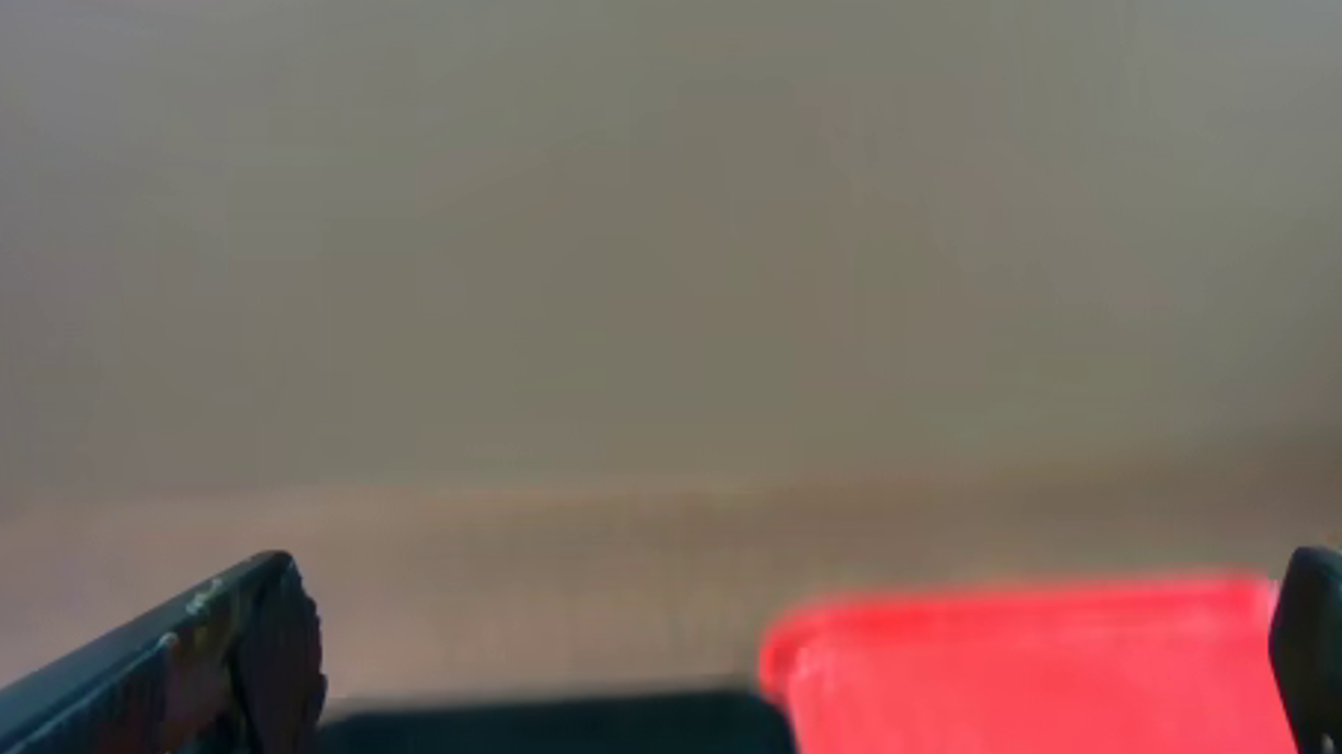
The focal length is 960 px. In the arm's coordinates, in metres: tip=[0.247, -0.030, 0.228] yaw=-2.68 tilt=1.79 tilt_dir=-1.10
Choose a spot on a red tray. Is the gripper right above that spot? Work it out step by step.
Red tray: pixel (1033, 672)
Where the gripper would land: below the image
Error right in the image ≈ 0.126 m
Error up in the image ≈ 0.314 m
Image right, in the arm's axes = (cos(yaw), sin(yaw)) = (cos(-2.68), sin(-2.68)) = (-0.895, -0.445)
Image up, in the arm's axes = (-sin(yaw), cos(yaw)) = (0.445, -0.895)
Move = error right × image right + error up × image up = 0.126 × (-0.895, -0.445) + 0.314 × (0.445, -0.895) = (0.027, -0.337) m
New position = tip + move = (0.247, -0.030) + (0.027, -0.337) = (0.274, -0.367) m
Length of the move = √(0.027² + (-0.337)²) = 0.338 m
Lined up (within 0.02 m)? 0.338 ≥ 0.02, so no
